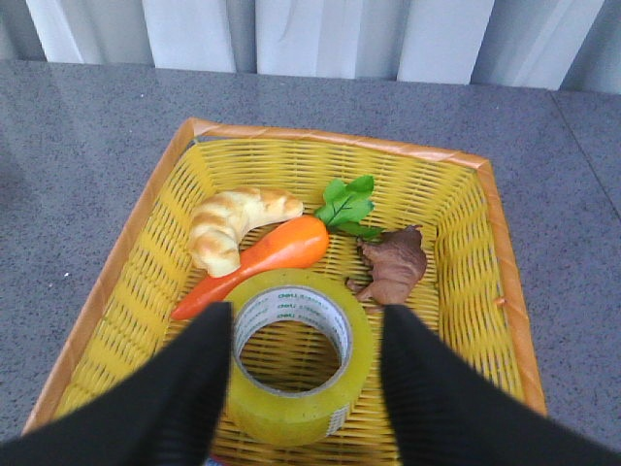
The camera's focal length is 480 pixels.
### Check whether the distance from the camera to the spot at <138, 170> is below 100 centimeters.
yes

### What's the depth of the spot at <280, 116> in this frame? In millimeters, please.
Depth: 566 millimeters.

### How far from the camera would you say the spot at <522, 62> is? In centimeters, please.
It's roughly 60.2 centimeters from the lens.

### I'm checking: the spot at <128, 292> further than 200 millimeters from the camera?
yes

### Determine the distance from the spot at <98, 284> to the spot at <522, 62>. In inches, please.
That's roughly 21.7 inches.

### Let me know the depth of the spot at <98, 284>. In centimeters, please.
About 31.8 centimeters.

